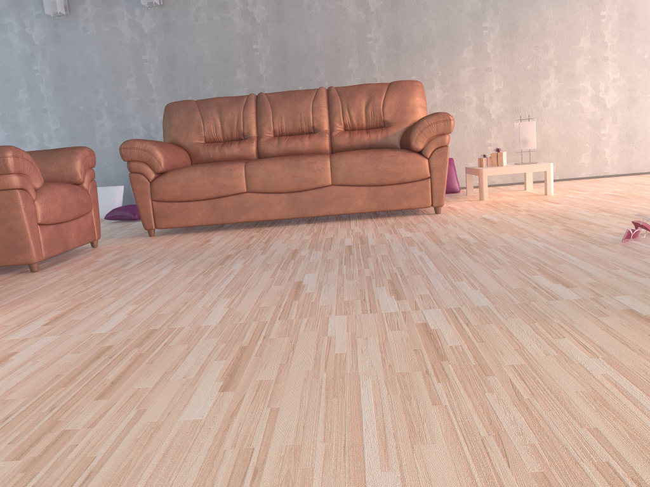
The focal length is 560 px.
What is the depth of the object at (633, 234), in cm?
233.0
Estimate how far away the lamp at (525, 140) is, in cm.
440.2
